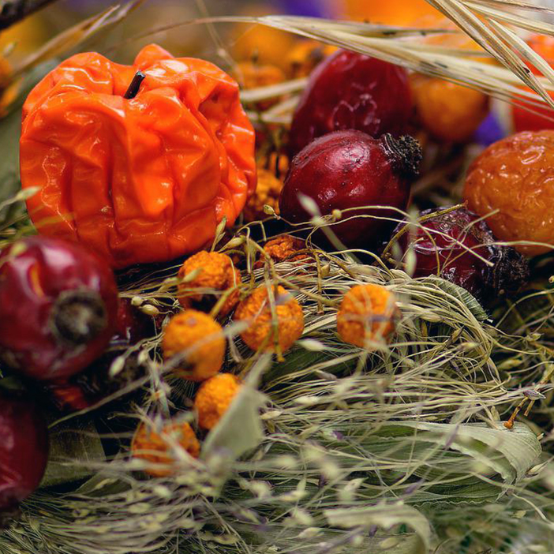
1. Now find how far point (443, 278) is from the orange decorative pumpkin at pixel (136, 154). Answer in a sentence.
The orange decorative pumpkin at pixel (136, 154) and point (443, 278) sit about 4.4cm from each other.
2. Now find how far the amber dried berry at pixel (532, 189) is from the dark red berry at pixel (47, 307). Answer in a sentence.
The dark red berry at pixel (47, 307) and the amber dried berry at pixel (532, 189) sit about 6.9cm from each other.
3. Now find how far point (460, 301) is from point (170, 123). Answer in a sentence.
Point (170, 123) and point (460, 301) sit about 4.4cm from each other.
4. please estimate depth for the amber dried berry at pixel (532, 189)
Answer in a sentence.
The distance from the camera to the amber dried berry at pixel (532, 189) comes out to 15.5cm.
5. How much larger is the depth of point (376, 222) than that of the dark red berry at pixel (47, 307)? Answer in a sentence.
Point (376, 222) sits deeper in the scene than the dark red berry at pixel (47, 307), by 2.8cm.
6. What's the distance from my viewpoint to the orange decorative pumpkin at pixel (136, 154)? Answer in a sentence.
Looking through the camera, the orange decorative pumpkin at pixel (136, 154) is about 14.5cm away.
